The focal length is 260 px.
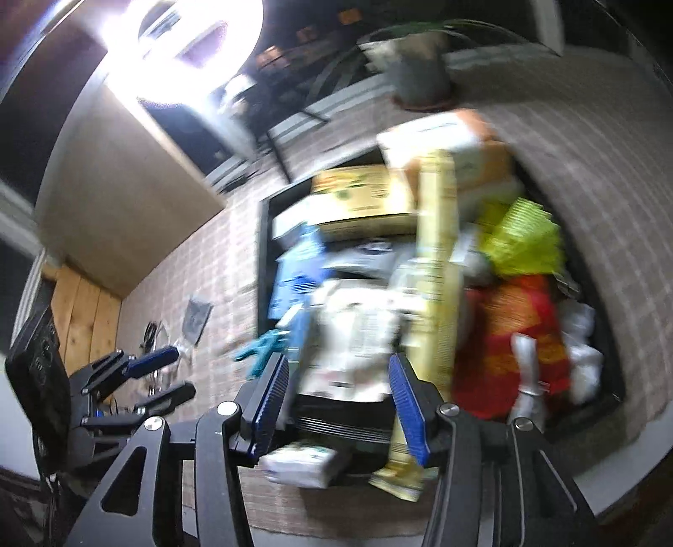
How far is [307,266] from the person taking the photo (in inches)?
9.41

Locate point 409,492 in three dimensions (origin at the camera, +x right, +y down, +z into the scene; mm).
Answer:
(41, 114, 109)

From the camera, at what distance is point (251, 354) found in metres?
0.247

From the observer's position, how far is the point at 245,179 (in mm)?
505

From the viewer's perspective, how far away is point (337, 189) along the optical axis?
273mm

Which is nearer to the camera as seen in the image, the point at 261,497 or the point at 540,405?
the point at 540,405

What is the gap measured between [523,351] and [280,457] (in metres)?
0.194

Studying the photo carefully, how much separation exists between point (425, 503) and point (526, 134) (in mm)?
478

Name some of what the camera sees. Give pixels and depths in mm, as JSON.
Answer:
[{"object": "white tissue pack", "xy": [301, 463], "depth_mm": 161}, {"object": "long yellow sleeve", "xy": [438, 269], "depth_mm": 150}, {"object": "red pouch", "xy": [491, 357], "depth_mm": 154}, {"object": "green shuttlecock", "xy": [522, 240], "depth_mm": 153}]

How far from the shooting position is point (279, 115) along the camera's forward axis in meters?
0.478

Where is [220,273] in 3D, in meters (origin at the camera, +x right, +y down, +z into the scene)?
(-0.202, -0.028, 0.419)

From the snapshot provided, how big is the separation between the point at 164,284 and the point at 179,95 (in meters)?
0.422

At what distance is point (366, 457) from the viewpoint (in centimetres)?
19.0

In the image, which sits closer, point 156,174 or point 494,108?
point 494,108

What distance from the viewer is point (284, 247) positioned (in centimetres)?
32.2

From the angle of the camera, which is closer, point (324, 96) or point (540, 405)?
point (540, 405)

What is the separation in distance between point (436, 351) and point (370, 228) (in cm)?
13.8

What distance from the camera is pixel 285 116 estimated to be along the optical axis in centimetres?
48.7
